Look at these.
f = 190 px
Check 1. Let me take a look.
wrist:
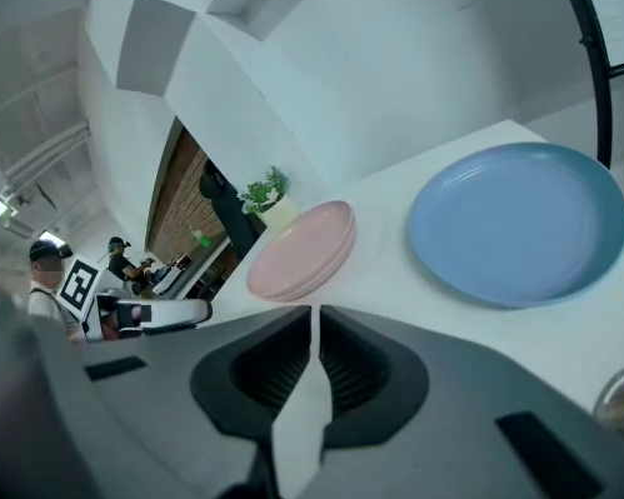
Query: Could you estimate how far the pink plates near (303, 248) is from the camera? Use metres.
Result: 0.412 m
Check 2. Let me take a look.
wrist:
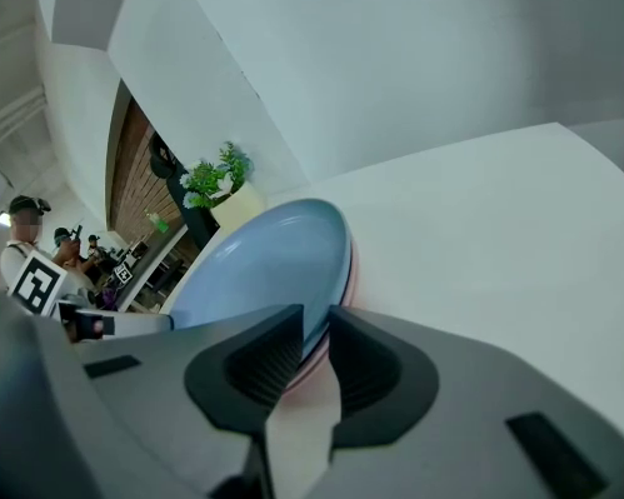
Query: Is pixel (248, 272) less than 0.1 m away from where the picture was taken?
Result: no
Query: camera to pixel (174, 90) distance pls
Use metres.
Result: 0.302 m
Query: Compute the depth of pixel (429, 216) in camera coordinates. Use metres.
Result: 0.188 m
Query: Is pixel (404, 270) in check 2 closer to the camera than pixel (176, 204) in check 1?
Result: yes
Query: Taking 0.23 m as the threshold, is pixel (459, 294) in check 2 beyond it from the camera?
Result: no
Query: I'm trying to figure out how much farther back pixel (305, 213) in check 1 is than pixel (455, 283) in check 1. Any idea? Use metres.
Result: 0.314 m
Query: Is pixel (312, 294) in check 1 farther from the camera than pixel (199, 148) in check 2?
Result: no
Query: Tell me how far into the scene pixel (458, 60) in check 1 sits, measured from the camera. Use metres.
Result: 0.269 m
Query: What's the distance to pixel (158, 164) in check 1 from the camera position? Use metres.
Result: 0.993 m
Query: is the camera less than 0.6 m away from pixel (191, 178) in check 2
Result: yes
